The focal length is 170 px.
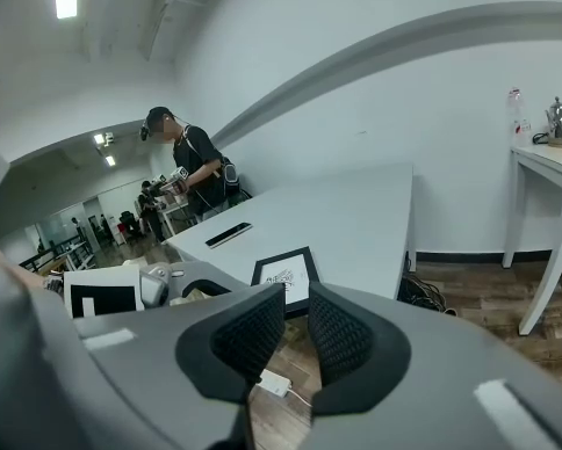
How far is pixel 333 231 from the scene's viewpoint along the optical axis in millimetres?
415

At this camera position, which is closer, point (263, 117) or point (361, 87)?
point (361, 87)

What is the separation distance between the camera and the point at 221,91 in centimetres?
143.3

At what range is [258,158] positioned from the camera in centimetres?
169.5

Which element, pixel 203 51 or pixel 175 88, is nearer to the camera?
pixel 203 51

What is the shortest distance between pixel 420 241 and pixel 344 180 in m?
0.732

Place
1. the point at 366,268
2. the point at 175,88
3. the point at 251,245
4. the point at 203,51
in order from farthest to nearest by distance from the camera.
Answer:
1. the point at 175,88
2. the point at 203,51
3. the point at 251,245
4. the point at 366,268

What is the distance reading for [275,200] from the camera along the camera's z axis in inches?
36.01

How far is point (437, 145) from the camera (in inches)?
26.44

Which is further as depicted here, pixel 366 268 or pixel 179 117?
pixel 179 117

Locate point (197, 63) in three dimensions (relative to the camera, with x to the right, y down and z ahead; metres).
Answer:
(-1.056, -1.856, 1.485)

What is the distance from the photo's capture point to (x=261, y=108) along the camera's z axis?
1.364m

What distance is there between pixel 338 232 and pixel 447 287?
1.001 m

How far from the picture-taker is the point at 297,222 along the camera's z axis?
21.29 inches

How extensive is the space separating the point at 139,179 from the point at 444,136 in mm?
7189

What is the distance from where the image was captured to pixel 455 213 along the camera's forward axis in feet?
2.484

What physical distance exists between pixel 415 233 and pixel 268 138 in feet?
4.674

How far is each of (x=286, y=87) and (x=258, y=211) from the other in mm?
965

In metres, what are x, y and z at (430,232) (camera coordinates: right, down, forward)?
(0.967, 0.080, 0.921)

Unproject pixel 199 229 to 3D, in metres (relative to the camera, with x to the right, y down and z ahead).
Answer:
(-0.396, 0.026, 0.828)

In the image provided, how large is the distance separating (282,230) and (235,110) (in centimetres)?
147.4

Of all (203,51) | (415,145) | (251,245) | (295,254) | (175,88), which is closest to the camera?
(295,254)

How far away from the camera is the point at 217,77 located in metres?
1.379
